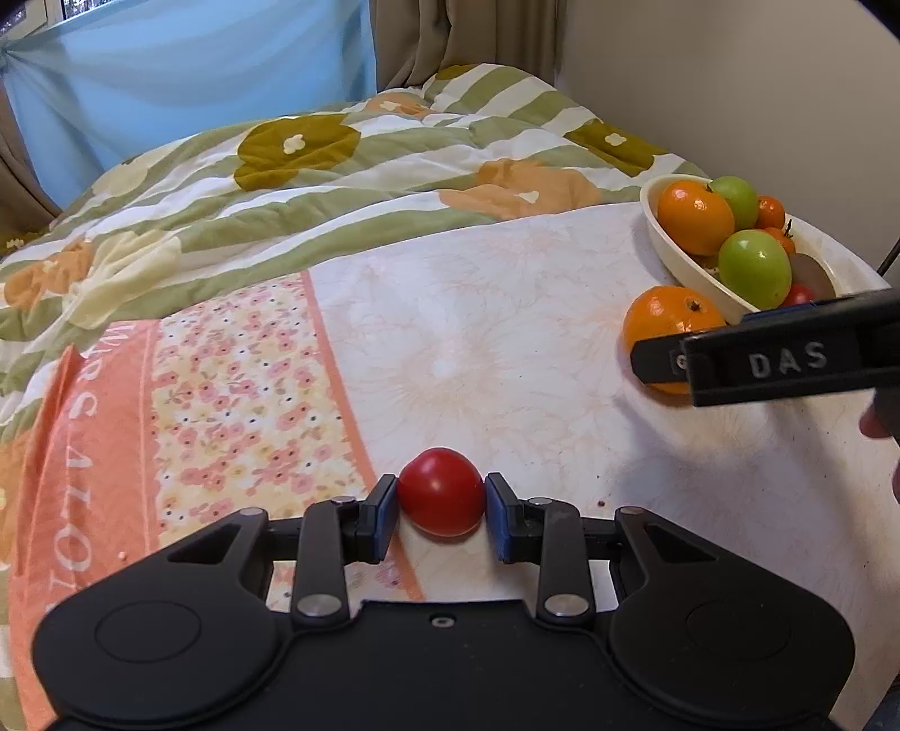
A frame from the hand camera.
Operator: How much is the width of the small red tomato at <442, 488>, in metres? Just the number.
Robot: 0.029
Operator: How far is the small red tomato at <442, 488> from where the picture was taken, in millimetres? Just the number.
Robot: 138
